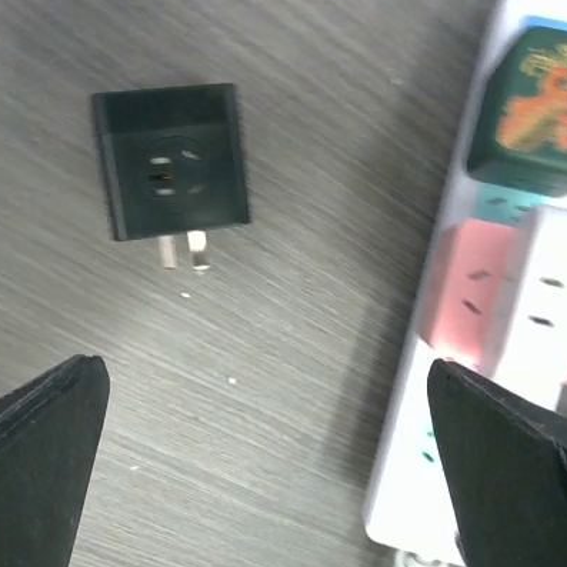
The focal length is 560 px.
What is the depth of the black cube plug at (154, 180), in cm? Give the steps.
True size ≈ 5.6 cm
Edge pixels: (106, 186), (243, 171)
Apparent size = sqrt((243 - 106)^2 + (186 - 171)^2) = 138 px
Distance = focal length * true size / apparent size = 560 * 5.6 / 138 = 22.7 cm
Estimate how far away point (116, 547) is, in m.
0.32
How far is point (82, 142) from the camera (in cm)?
27.1
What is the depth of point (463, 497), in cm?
12.2
